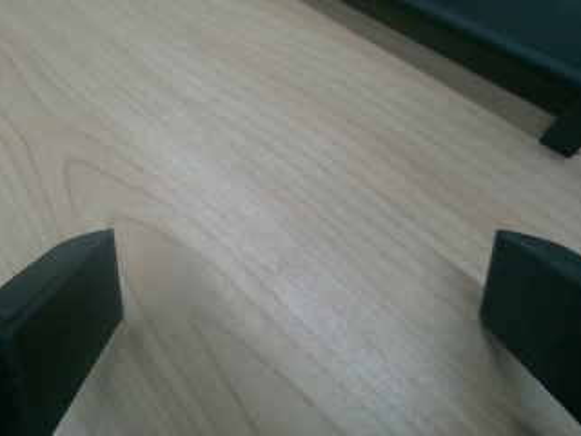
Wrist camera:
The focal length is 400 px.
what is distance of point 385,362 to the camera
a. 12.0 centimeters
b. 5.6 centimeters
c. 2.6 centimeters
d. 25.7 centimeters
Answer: a.
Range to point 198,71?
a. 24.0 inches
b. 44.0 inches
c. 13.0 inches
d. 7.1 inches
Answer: d.
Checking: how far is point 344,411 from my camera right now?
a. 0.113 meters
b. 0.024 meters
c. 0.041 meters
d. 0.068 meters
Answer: a.
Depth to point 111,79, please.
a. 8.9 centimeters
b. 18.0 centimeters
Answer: b.
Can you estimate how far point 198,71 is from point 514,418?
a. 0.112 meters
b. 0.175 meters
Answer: b.
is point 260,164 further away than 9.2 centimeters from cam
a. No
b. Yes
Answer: b.
